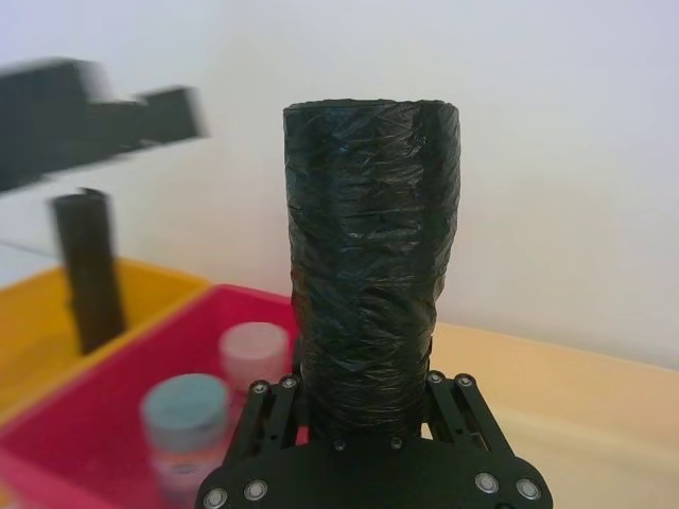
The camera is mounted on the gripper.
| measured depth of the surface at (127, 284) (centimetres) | 44.1 |
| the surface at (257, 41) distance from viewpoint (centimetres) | 42.3 |
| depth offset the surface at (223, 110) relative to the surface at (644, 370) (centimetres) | 12.3 |
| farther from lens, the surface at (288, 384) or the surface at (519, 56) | surface at (519, 56) |
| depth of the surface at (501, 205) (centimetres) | 38.9 |
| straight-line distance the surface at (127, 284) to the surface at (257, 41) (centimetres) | 28.7 |
